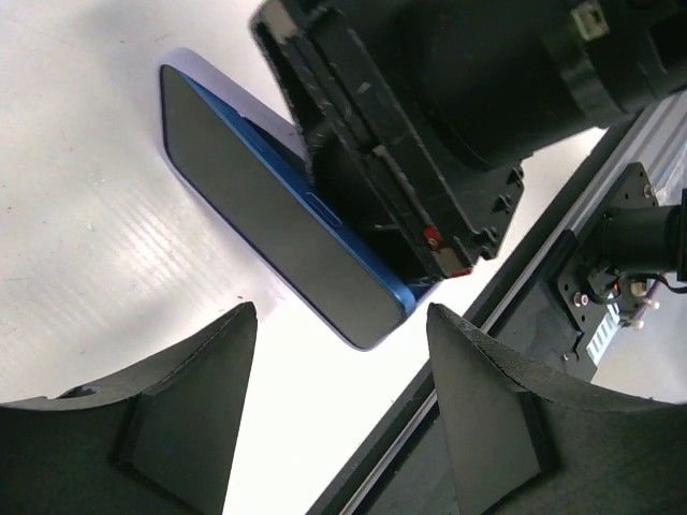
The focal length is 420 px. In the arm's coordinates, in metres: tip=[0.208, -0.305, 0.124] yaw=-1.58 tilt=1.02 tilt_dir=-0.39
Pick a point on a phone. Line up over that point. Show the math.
Phone: at (239, 168)
Spot straight below the gripper: (246, 298)
Offset right in the image ≈ -0.025 m
Offset up in the image ≈ 0.057 m
Image right, in the arm's axes = (cos(yaw), sin(yaw)) = (cos(-1.58), sin(-1.58)) = (-0.009, -1.000)
Image up, in the arm's axes = (-sin(yaw), cos(yaw)) = (1.000, -0.009)
Move = offset right * image right + offset up * image up = -0.025 * (-0.009, -1.000) + 0.057 * (1.000, -0.009) = (0.057, 0.024) m
Goal = tip + move = (0.208, -0.305) + (0.057, 0.024) = (0.265, -0.281) m
Distance to move = sqrt(0.057^2 + 0.024^2) = 0.062 m
Already lined up (within 0.02 m)? 0.062 >= 0.02, so no
